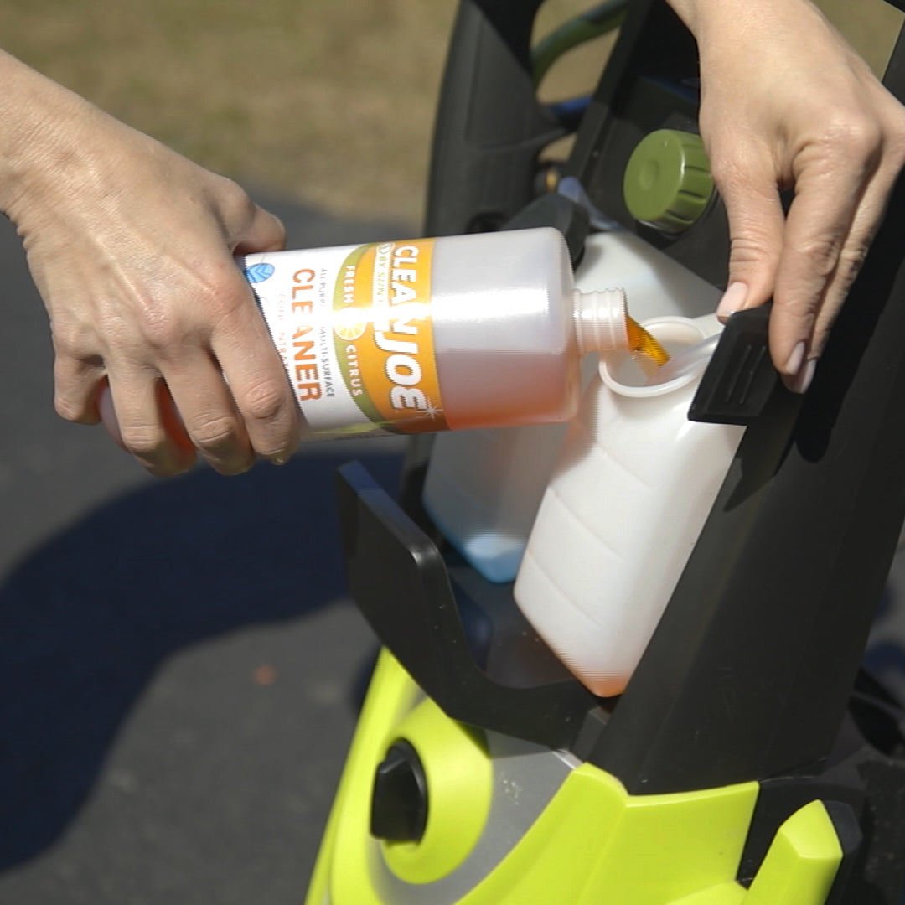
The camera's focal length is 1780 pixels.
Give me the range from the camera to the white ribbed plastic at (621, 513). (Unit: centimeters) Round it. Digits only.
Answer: 71
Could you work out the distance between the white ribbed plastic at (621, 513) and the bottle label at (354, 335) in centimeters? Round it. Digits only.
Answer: 13
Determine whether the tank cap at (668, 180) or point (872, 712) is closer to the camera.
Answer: tank cap at (668, 180)
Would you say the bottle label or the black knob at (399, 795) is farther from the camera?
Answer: black knob
